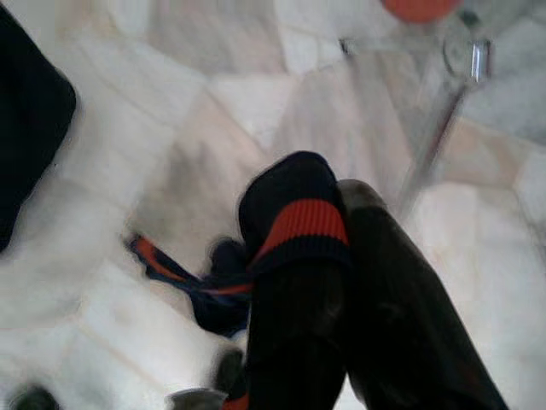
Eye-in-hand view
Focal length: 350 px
Estimate the distance from the camera to the surface at (235, 172). Approximately 26.4 inches
Which of the two, the surface at (202, 94) or the surface at (141, 377), is further from the camera? The surface at (202, 94)
What depth would a depth sensor at the camera report for the surface at (444, 176)? Approximately 28.0 inches
What's the spatial distance between the surface at (235, 172) and the surface at (444, 176)? Approximately 16.9 inches
